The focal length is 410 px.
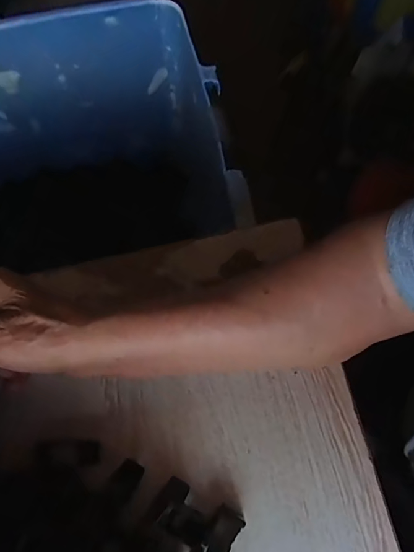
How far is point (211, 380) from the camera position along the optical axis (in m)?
0.337

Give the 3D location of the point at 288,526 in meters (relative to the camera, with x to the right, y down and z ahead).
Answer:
(0.064, 0.200, 0.297)

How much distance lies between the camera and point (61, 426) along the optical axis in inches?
12.32

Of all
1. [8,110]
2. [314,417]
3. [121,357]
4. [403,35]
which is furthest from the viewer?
[403,35]

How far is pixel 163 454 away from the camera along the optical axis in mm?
316

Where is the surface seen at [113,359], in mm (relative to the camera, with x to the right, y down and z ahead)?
(-65, 61, 276)

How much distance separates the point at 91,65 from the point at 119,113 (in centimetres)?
8.6

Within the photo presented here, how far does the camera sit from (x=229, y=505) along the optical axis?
11.86 inches

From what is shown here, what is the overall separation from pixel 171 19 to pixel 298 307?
0.431m

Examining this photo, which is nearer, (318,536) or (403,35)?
(318,536)

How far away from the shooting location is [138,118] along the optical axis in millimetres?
687

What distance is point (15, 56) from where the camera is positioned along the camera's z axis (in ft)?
1.810

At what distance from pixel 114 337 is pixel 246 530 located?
18.4 centimetres

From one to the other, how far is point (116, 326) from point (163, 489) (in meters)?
0.139

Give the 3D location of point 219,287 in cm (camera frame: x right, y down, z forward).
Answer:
(1.1, 1.5, 36.8)

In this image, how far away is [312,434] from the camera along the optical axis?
32.2 cm

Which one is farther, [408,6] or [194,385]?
[408,6]

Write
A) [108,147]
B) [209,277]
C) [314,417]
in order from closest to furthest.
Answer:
[314,417]
[209,277]
[108,147]

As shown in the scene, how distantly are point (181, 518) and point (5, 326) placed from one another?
19.0 centimetres

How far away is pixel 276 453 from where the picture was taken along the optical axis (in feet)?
1.040

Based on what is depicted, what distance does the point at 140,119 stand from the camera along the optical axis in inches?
27.25

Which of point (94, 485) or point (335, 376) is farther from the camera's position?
point (335, 376)

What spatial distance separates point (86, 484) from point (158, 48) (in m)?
0.539
